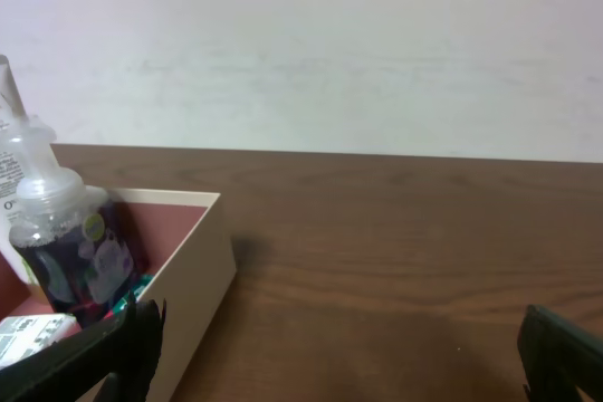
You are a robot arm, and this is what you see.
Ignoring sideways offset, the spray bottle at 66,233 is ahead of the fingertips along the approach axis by 16 centimetres.
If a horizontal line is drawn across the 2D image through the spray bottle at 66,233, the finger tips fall below it.
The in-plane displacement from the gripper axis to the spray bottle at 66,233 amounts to 21 centimetres left and 7 centimetres down.
